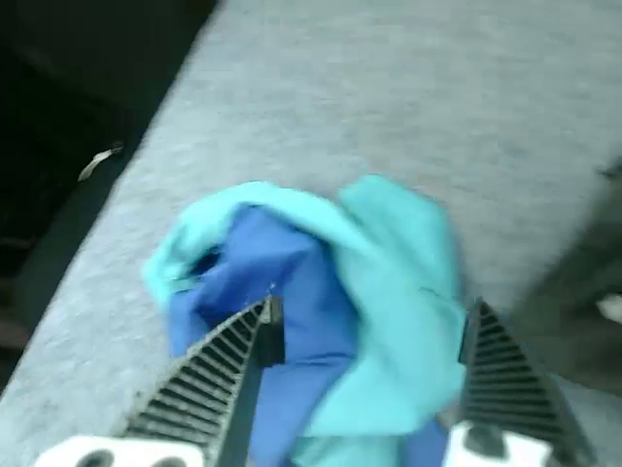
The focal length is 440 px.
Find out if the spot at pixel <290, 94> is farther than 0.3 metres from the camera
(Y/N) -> Y
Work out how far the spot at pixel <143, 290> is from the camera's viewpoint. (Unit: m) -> about 0.372 metres
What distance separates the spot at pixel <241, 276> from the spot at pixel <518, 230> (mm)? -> about 182 millimetres
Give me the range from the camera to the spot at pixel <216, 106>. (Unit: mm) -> about 404 millimetres
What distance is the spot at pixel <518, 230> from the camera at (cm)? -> about 28.8 centimetres
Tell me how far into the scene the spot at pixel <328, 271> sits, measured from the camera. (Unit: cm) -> about 25.7 centimetres
